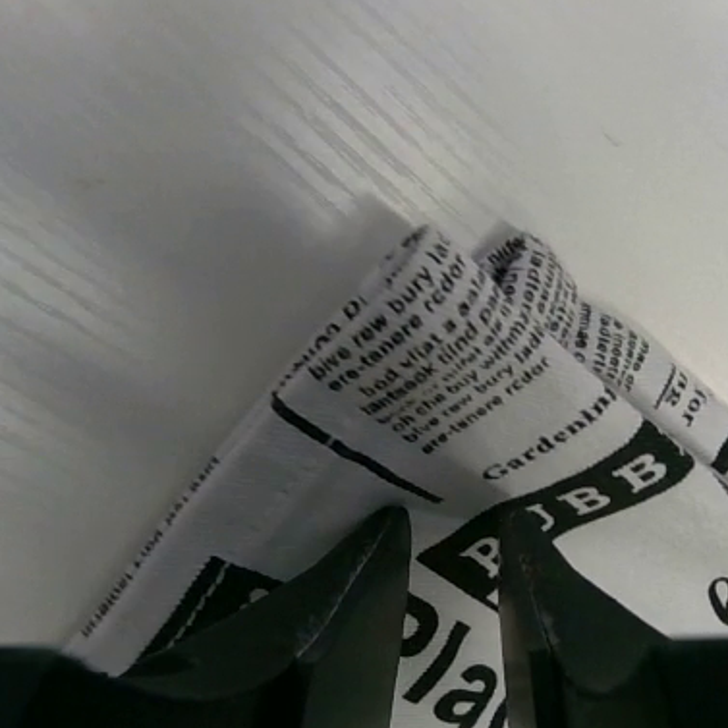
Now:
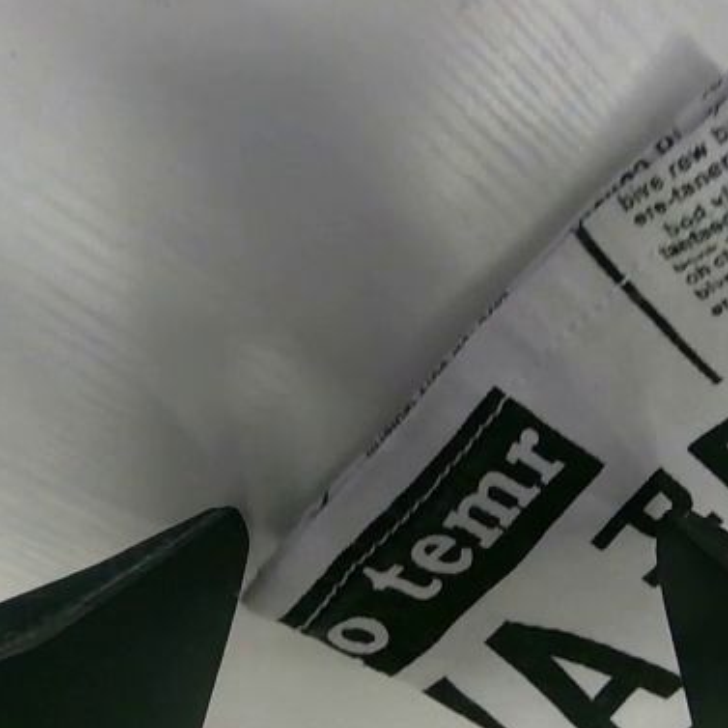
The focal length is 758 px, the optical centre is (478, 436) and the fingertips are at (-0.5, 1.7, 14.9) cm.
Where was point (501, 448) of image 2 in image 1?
[229, 612]
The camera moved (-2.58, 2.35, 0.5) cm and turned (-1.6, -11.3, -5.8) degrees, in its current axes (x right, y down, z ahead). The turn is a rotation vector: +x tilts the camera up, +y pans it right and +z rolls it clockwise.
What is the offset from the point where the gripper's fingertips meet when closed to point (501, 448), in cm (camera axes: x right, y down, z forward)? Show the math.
Same point in image 1: (229, 612)
Lens distortion: small
Corrected for the turn = (229, 612) rotated by (1.6, 11.3, 5.8) degrees = (373, 565)
Shift in x = 373 - 501 = -128 px
Pixels from centre = 373 - 478 = -105 px
Depth = (focal length * move right - pixels from centre * move ahead) / shift = (758 * (-2.58) - (-105) * 0.5) / (-128) = (-1955.64 - (-52.5)) / (-128) = -1903.14 / (-128) = 14.9 cm
Right of the camera = (x - centre x) * depth / focal length = (501 - 478) * 14.9 / 758 = 0.5 cm
Down from the camera = (y - centre y) * depth / focal length = (448 - 436) * 14.9 / 758 = 0.2 cm
Offset = (right, down, depth) - fingertips = (0.5, 0.2, 14.9) - (-0.5, 1.7, 14.9) = (1.0, -1.5, 0.0) cm
Is that point where the fingertips would close? maybe
